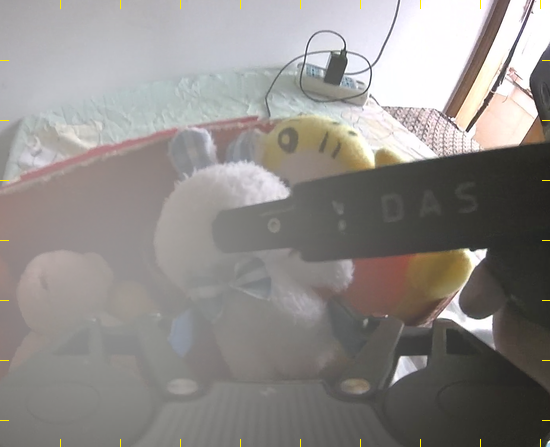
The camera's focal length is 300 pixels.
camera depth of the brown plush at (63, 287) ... 0.129 m
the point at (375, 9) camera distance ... 0.629 m
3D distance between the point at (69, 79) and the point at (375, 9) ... 0.773 m
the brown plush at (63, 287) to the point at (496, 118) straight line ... 2.915 m
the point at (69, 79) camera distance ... 0.399 m
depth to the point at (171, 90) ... 0.497 m
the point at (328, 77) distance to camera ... 0.566 m
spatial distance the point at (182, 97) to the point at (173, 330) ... 0.488 m
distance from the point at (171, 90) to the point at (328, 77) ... 0.323 m
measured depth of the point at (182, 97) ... 0.484 m
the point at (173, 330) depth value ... 0.098 m
